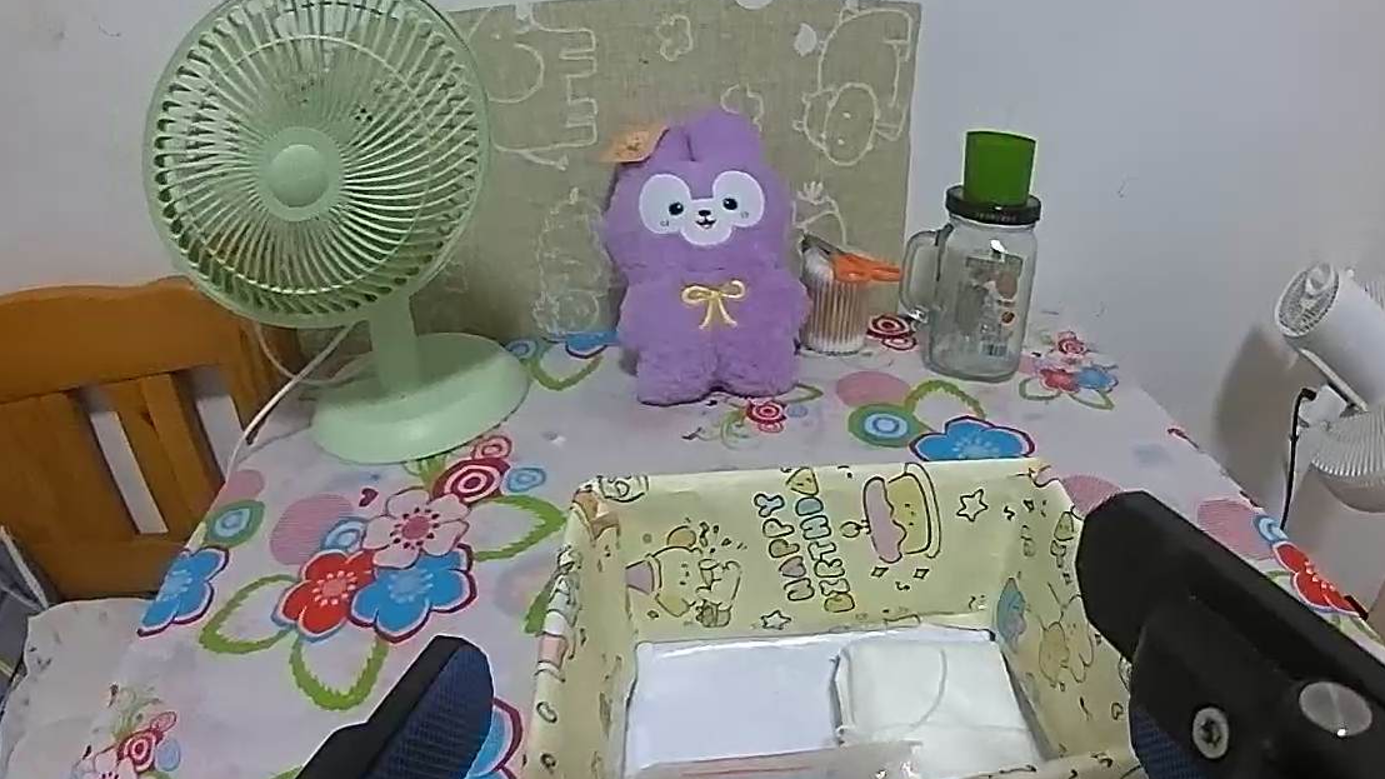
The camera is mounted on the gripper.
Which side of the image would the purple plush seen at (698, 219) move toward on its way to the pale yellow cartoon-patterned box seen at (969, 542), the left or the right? right
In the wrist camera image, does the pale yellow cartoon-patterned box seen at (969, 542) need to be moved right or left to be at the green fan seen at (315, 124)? left
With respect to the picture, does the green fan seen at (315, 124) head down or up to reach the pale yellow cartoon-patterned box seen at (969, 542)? down
